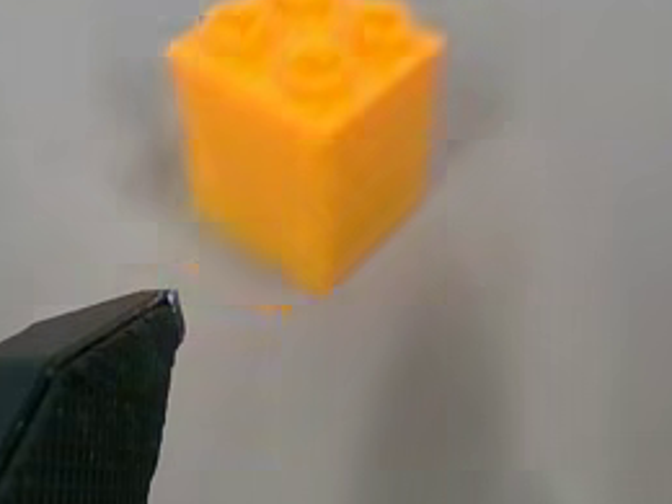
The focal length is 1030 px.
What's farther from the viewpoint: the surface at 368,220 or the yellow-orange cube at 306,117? surface at 368,220
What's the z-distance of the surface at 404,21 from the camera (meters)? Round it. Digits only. 0.17
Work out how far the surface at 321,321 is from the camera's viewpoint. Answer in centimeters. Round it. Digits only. 18
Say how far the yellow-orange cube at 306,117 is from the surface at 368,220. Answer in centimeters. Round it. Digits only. 3
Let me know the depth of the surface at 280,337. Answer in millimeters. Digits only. 176
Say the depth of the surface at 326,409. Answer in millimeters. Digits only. 166
